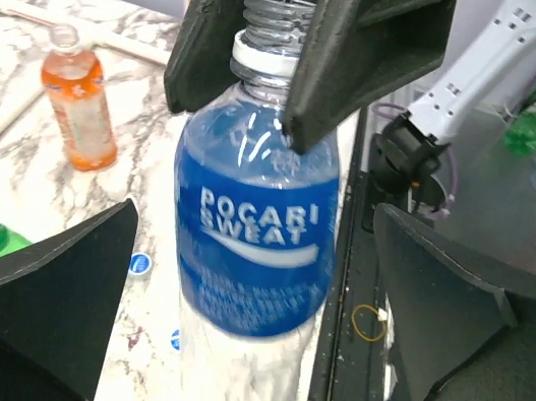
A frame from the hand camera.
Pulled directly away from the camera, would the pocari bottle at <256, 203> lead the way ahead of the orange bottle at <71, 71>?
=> no
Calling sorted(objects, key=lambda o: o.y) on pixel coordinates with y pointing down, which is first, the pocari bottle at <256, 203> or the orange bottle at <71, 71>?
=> the orange bottle
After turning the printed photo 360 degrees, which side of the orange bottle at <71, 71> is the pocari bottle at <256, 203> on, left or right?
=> right
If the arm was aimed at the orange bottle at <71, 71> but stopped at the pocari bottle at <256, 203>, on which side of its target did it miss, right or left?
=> right
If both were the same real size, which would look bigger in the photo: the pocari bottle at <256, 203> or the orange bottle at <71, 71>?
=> the pocari bottle
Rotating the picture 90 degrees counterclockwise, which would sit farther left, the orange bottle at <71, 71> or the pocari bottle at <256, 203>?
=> the orange bottle
